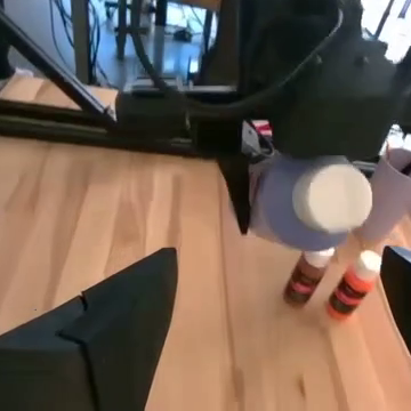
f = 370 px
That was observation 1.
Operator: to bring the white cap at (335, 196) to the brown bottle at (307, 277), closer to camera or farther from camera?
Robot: farther
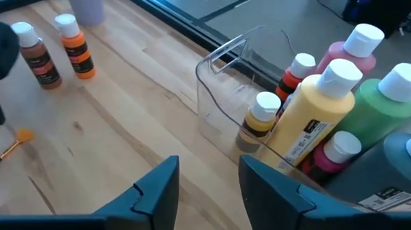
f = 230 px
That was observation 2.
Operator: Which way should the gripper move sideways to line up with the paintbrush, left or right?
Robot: left
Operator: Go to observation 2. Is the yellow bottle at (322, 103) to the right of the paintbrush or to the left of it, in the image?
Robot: right
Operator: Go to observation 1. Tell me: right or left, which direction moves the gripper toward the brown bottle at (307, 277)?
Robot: right
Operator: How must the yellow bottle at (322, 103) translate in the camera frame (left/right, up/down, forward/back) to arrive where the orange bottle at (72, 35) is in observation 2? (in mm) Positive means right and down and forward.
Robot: (-287, -112, +128)
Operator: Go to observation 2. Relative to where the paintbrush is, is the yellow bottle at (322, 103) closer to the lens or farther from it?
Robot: closer
